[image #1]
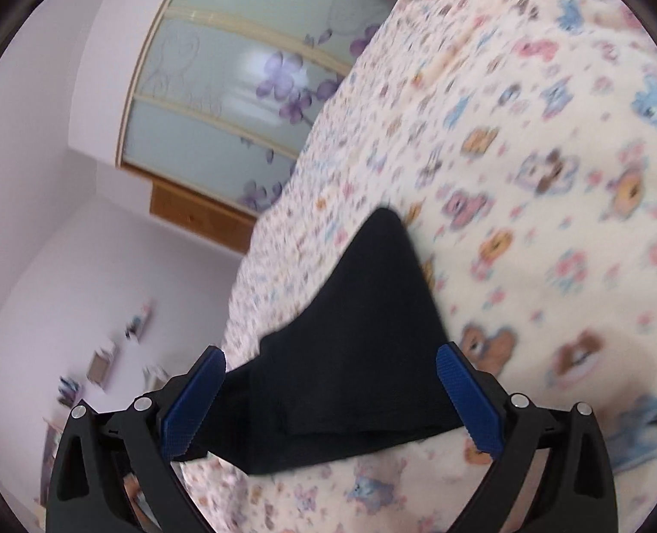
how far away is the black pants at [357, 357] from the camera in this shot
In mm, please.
206 millimeters
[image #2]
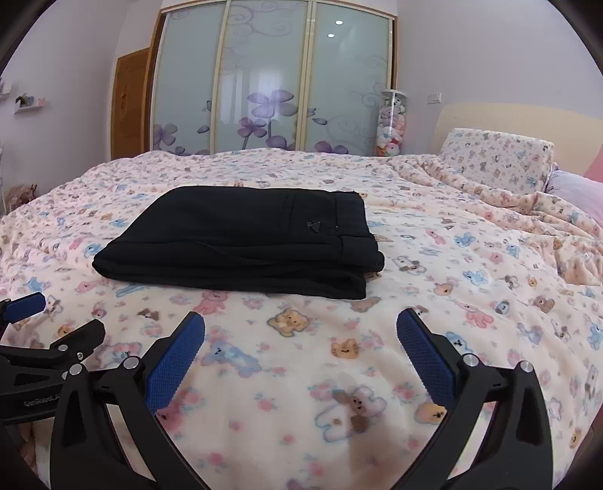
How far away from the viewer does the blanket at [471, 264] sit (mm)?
294 millimeters
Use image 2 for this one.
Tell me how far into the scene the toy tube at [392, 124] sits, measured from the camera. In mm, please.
1750 millimeters
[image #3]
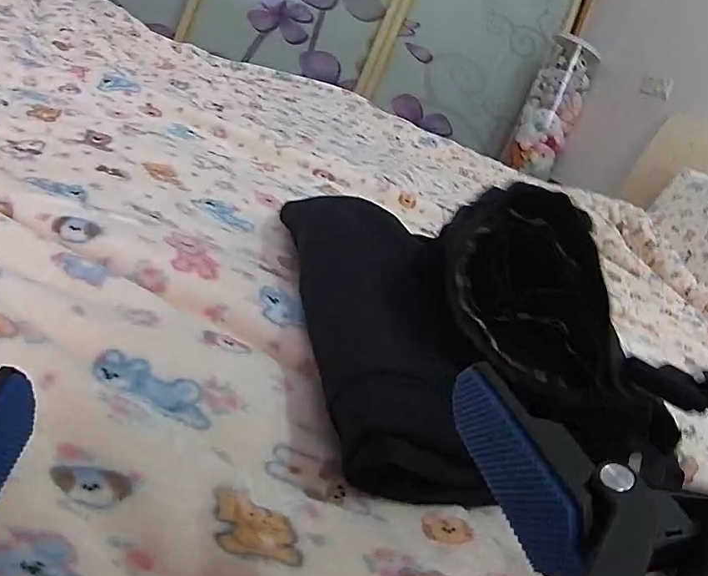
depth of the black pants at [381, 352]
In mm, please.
254 millimeters
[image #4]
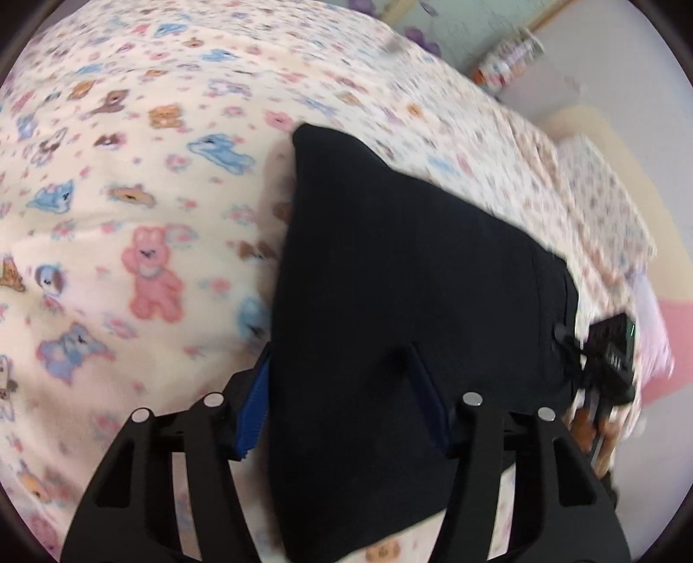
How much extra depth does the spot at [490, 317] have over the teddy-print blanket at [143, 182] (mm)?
49 millimeters
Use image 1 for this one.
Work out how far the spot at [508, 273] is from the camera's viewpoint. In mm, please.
124 millimeters
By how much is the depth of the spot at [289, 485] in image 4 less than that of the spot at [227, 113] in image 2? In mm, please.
1744 millimeters
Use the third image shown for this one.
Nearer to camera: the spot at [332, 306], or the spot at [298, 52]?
The spot at [332, 306]
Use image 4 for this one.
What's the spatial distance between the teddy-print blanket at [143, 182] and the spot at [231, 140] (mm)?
74 millimeters
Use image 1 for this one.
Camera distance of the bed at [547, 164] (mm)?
112 millimeters
